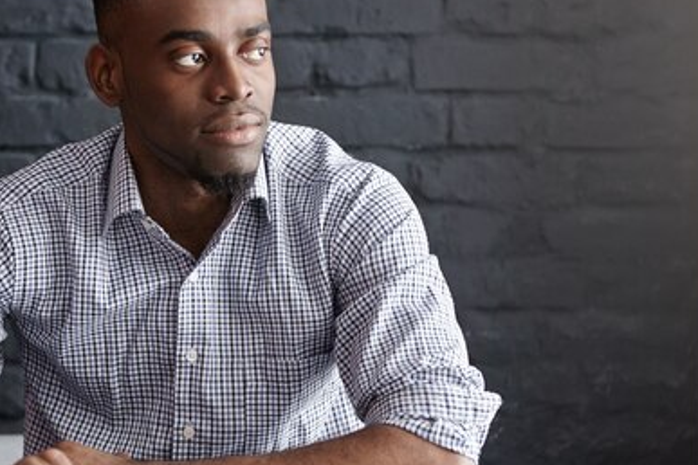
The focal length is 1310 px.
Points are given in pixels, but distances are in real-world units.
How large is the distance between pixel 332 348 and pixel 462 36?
739mm

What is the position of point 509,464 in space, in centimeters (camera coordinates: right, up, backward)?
(27, -40, -225)

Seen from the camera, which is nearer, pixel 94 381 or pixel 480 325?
pixel 94 381

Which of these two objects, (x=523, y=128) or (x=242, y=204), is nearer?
(x=242, y=204)

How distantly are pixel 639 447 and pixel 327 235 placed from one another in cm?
90

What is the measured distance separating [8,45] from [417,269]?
2.96 ft

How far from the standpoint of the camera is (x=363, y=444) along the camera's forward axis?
1377 millimetres

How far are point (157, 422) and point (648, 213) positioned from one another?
100 centimetres

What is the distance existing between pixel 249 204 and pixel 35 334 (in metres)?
0.33

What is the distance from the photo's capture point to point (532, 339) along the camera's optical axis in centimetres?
223

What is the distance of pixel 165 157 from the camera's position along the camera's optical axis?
5.51 ft

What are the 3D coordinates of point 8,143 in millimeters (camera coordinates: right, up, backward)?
(-563, 148, -2132)

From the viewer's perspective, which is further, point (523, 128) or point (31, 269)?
point (523, 128)

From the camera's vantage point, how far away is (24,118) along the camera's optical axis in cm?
213

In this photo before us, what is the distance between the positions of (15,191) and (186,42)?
304 millimetres

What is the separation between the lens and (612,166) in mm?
2233

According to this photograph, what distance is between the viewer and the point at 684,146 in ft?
7.38

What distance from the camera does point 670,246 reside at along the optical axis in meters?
2.26

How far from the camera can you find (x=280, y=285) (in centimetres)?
164

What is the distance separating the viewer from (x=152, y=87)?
5.38 ft

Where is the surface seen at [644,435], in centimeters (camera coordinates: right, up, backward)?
(51, -35, -227)
